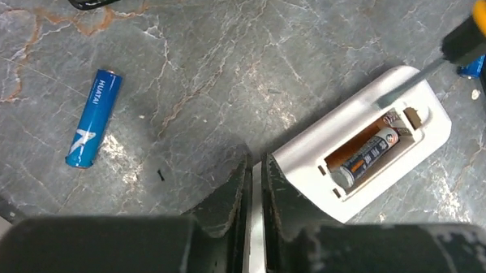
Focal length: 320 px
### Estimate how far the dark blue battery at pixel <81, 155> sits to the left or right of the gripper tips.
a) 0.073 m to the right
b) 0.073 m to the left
b

